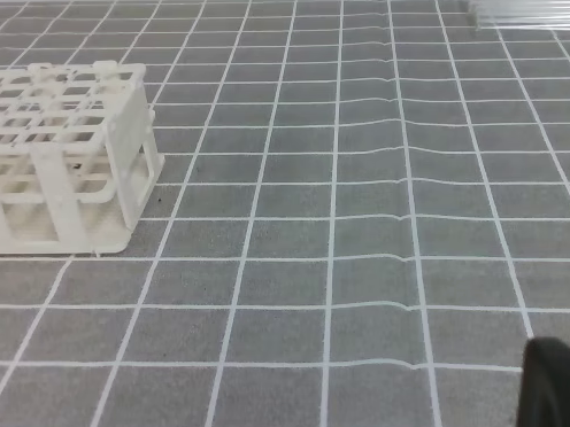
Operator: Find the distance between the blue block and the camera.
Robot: I don't see the blue block anywhere in the frame.
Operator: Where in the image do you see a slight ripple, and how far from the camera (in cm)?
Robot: 399,165, 44.7 cm
